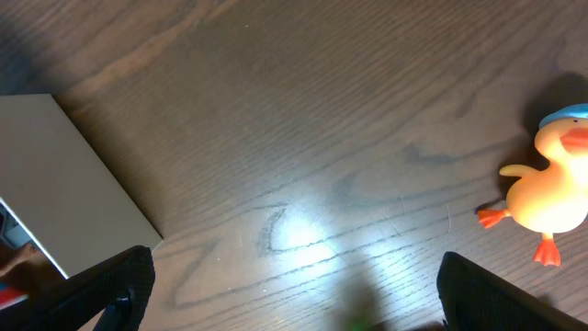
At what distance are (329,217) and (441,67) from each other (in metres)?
0.17

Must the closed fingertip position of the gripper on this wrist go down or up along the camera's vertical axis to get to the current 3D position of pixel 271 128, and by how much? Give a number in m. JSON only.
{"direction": "up", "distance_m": 0.068}

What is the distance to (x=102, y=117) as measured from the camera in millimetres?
293

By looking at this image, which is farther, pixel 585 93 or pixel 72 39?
pixel 72 39

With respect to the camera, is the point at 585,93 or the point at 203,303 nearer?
the point at 585,93

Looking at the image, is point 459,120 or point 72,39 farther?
point 72,39

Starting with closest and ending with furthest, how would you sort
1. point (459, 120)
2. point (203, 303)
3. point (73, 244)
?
point (73, 244)
point (459, 120)
point (203, 303)

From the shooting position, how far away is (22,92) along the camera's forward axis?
0.30m

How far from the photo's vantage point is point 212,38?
26.2 centimetres

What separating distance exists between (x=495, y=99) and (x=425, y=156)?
72mm

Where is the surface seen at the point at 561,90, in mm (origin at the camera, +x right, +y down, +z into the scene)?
(220, -60, 241)

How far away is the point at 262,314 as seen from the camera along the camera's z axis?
33.5cm

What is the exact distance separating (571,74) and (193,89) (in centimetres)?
31.8

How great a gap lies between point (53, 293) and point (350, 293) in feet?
0.97

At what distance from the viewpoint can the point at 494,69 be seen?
0.796ft

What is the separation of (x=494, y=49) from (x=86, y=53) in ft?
1.18

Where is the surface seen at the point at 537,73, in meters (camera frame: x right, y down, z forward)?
(0.200, -0.074, 0.239)

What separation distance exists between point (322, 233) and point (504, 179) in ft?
0.57

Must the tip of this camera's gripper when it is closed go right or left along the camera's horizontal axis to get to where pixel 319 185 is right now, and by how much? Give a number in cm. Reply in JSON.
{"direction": "right", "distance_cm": 2.7}

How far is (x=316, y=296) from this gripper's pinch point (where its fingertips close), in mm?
251

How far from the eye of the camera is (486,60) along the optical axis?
0.792 ft

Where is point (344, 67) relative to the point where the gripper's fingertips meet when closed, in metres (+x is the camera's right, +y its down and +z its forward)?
(0.046, -0.118, 0.161)

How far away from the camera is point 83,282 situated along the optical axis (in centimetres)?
6.7

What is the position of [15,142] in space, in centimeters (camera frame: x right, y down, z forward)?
(-22.0, -1.7, 23.6)

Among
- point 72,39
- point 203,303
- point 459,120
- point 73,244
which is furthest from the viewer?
point 203,303

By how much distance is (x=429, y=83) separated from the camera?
25.1 cm

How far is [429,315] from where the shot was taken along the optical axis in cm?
31.1
